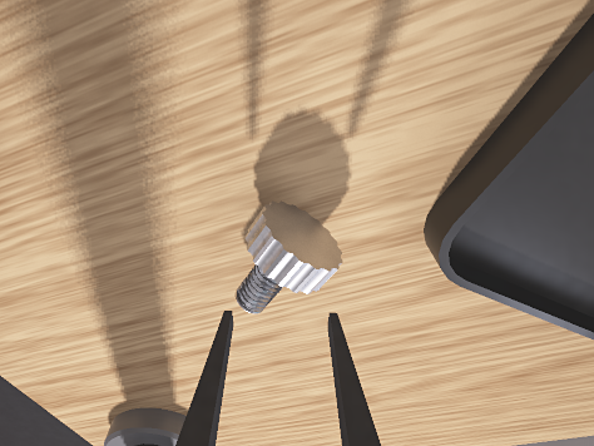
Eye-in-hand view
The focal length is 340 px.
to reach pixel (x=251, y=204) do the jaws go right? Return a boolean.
False
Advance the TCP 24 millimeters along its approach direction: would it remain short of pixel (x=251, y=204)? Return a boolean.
True
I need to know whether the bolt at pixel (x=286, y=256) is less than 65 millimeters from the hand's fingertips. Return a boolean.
True
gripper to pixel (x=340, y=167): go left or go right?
Right
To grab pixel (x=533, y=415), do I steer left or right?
Right
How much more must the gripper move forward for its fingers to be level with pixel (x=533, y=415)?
6.0 centimeters
